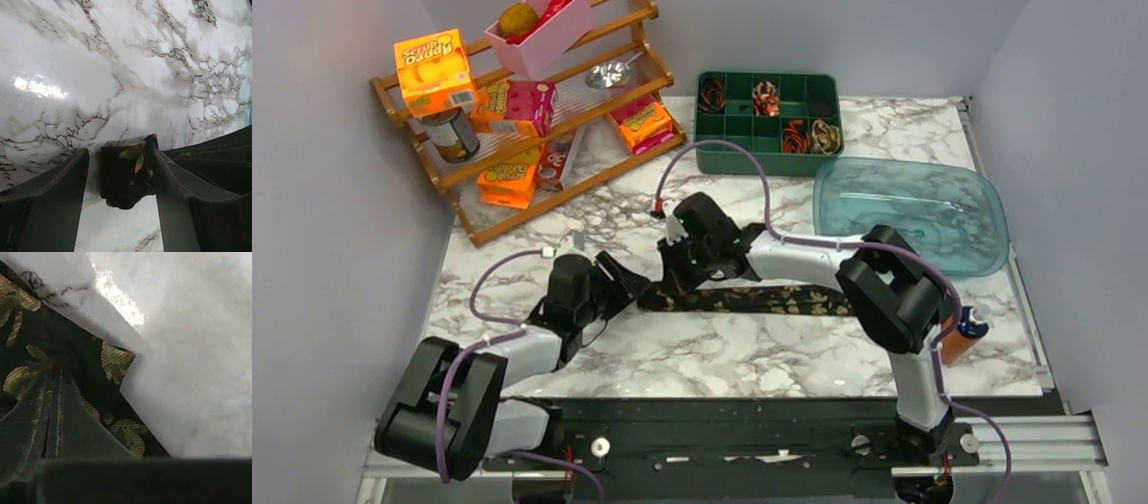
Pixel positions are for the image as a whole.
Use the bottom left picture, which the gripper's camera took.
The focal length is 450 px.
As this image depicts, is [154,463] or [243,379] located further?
[243,379]

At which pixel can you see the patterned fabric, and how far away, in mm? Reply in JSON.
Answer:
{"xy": [13, 304], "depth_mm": 147}

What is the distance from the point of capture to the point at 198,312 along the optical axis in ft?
0.483

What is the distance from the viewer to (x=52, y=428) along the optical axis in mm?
96

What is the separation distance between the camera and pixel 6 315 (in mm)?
146

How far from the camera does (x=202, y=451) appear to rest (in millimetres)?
161

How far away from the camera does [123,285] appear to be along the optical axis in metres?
0.152

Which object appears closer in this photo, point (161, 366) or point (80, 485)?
point (80, 485)

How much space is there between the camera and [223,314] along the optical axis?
0.145m

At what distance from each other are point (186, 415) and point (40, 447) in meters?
0.082

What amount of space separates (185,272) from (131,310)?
0.022 meters

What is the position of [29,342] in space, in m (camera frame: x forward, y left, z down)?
(0.148, 0.033, -0.012)

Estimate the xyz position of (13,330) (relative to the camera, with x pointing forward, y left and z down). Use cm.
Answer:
(14.8, 3.8, -1.6)

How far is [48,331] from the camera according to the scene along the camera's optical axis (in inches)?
5.83

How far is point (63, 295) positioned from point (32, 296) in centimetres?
1.2

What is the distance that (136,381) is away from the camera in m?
0.161
